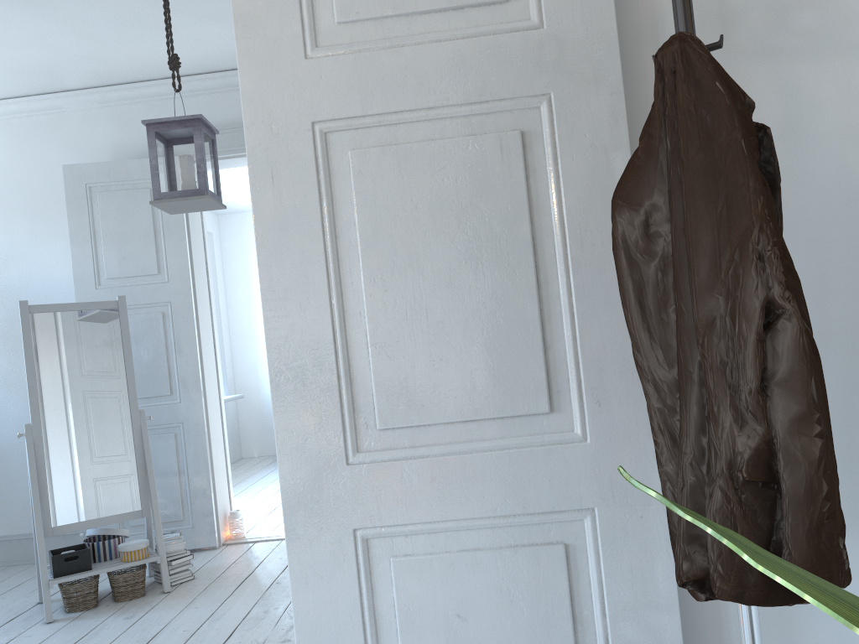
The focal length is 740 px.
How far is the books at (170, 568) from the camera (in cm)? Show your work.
Opposite edges: (148, 566), (192, 566)
Real span ≈ 22.7 cm
Apparent span = 192 − 148 = 44 px
Distance = focal length × real span / apparent span = 740 × 22.7 / 44 = 381.8 cm
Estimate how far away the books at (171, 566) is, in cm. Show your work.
Opposite edges: (148, 567), (193, 565)
Real span ≈ 22.9 cm
Apparent span = √((193 − 148)² + (567 − 565)²) = 45 px
Distance = focal length × real span / apparent span = 740 × 22.9 / 45 = 376.6 cm
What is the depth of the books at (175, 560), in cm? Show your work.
Opposite edges: (154, 567), (193, 554)
Real span ≈ 20.8 cm
Apparent span = √((193 − 154)² + (567 − 554)²) = 41 px
Distance = focal length × real span / apparent span = 740 × 20.8 / 41 = 375.4 cm
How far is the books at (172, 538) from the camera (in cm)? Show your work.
Opposite edges: (163, 539), (183, 536)
Real span ≈ 10.4 cm
Apparent span = √((183 − 163)² + (539 − 536)²) = 20 px
Distance = focal length × real span / apparent span = 740 × 10.4 / 20 = 384.8 cm
